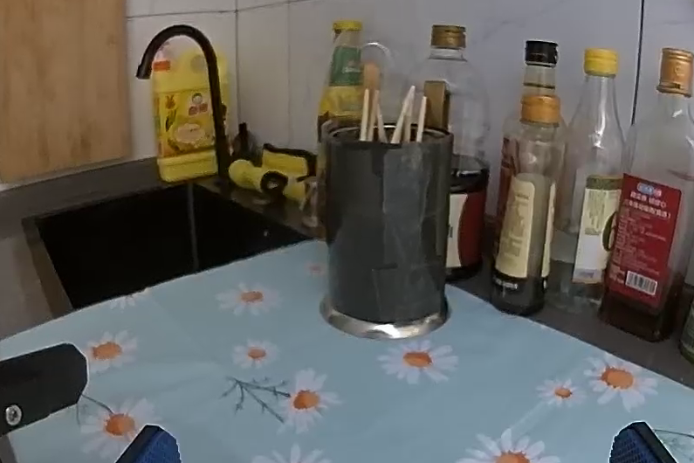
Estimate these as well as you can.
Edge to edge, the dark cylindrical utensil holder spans 4 in.
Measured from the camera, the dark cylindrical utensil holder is 16 in away.
